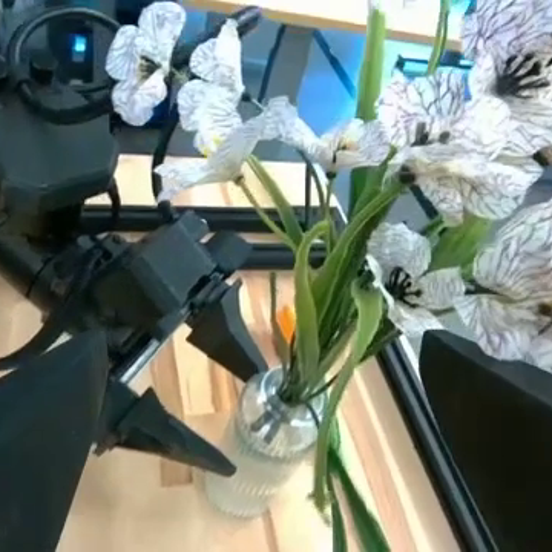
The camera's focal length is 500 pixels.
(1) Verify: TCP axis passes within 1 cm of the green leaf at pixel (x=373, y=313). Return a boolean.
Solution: False
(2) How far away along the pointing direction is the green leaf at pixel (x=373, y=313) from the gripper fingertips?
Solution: 3 cm.
